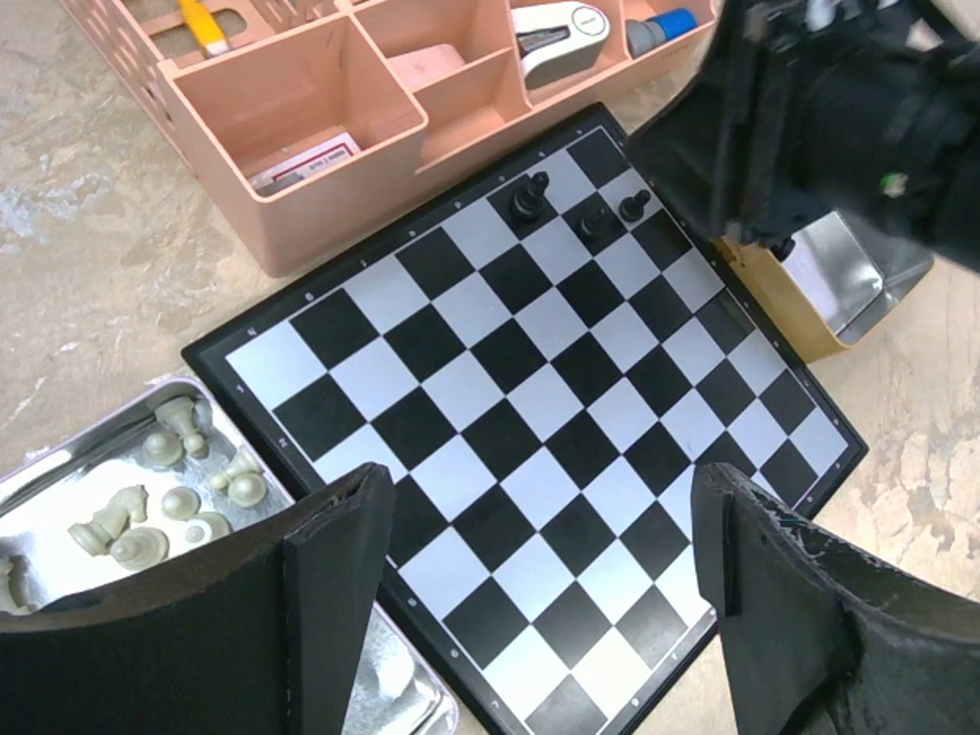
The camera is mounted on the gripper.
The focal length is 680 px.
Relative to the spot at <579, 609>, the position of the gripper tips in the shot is higher.
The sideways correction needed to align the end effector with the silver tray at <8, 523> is 9 in left.
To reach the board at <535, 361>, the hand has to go left.
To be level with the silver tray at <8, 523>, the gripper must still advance 2 in.
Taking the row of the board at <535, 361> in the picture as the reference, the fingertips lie below it.
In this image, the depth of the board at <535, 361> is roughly 14 in.
